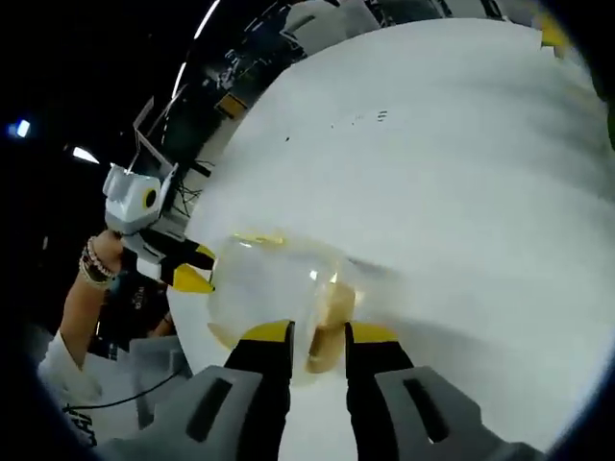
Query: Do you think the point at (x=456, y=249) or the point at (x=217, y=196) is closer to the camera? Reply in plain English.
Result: Of the point at (x=456, y=249) and the point at (x=217, y=196), the lower depth value goes to the point at (x=456, y=249).
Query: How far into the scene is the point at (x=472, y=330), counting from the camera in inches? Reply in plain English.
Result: The range from the camera to the point at (x=472, y=330) is 4 inches.
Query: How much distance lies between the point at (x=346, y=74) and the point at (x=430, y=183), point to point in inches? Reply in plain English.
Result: Measured in 3D, the distance from the point at (x=346, y=74) to the point at (x=430, y=183) is 16 inches.
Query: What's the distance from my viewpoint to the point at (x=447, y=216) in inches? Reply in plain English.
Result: The distance from the camera to the point at (x=447, y=216) is 6 inches.
